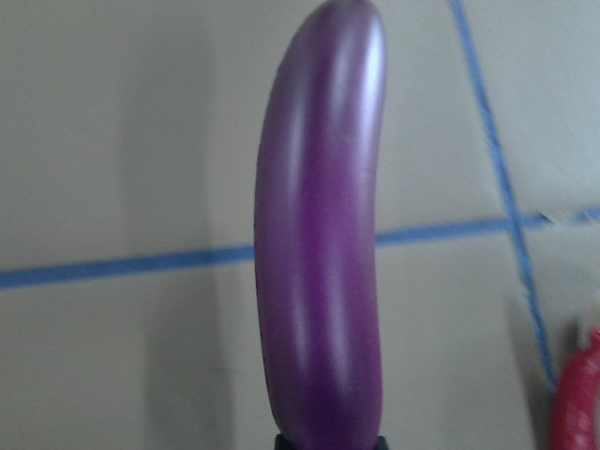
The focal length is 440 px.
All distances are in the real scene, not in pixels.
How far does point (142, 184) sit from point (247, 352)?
0.128m

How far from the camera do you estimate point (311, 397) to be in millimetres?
133

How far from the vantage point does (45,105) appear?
286mm

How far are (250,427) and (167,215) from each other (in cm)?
14.3

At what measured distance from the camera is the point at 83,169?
0.277 meters

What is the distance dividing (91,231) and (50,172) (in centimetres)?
4.7

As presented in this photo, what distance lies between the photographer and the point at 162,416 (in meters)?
0.264

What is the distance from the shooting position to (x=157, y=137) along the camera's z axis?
0.290m

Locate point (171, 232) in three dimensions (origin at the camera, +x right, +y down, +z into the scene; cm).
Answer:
(-8.3, 0.3, 27.9)

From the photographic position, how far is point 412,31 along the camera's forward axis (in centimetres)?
35.1

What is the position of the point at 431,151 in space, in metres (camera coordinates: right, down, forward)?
(0.100, -0.058, 0.332)

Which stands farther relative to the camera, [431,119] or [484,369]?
[431,119]

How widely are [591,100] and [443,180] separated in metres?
0.155

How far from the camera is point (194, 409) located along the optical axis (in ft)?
0.872

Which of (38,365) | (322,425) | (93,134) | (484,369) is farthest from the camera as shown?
(484,369)

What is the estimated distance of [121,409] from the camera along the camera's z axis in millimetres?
262

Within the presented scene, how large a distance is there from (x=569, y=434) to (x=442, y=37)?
309 mm

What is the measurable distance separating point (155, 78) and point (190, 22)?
5.0 cm

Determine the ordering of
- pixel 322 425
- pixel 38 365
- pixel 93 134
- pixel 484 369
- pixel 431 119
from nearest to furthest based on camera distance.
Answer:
1. pixel 322 425
2. pixel 38 365
3. pixel 93 134
4. pixel 484 369
5. pixel 431 119

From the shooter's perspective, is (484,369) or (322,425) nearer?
(322,425)

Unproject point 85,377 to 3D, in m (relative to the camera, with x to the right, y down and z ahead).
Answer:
(-0.129, 0.090, 0.262)

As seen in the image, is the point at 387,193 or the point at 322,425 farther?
the point at 387,193

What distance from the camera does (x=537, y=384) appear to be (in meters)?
0.305
